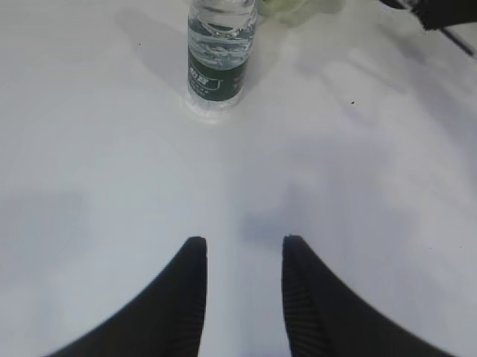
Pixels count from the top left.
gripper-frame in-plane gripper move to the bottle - Left by 1 inch and up by 2 inches.
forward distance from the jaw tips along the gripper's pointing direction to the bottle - 9 inches.
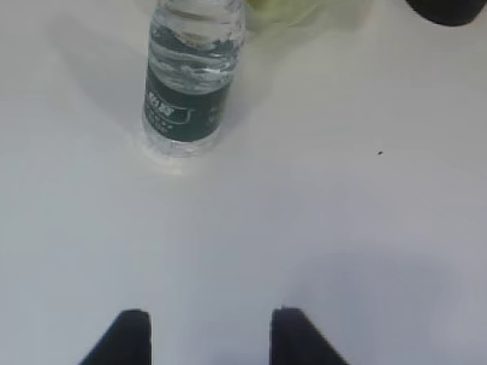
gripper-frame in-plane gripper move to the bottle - Left by 0 inches and up by 1 inch.
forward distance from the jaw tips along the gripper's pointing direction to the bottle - 10 inches.
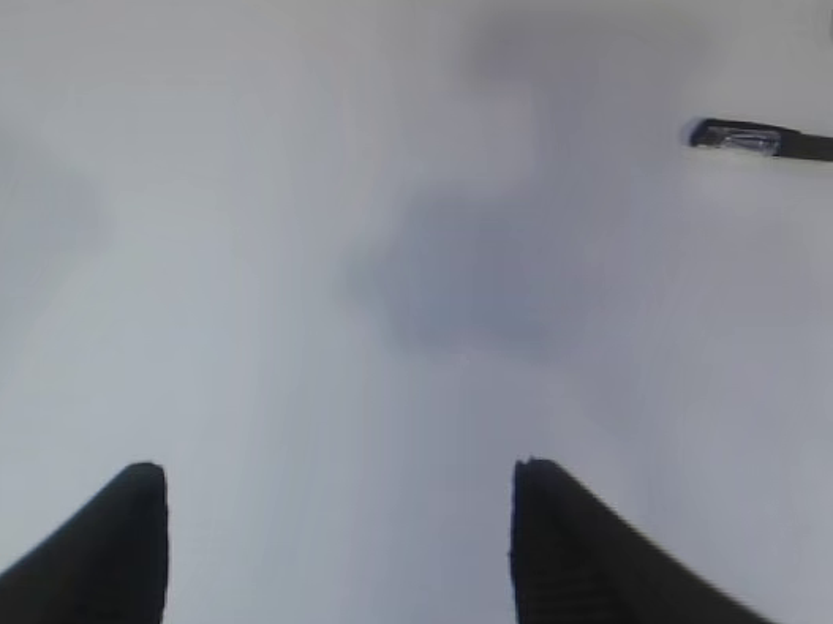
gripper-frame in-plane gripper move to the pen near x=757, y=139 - Right by 7 inches and up by 1 inch.
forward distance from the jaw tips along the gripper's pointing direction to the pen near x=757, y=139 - 9 inches.
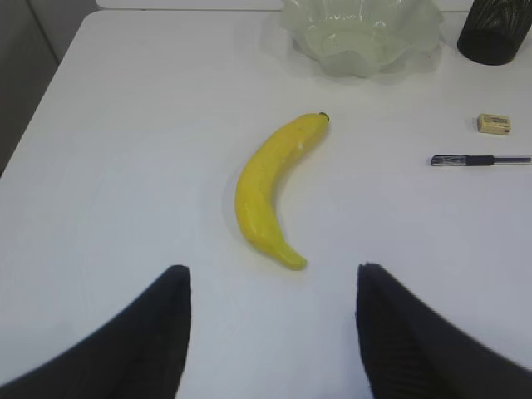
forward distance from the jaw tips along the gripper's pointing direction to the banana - 11 inches.
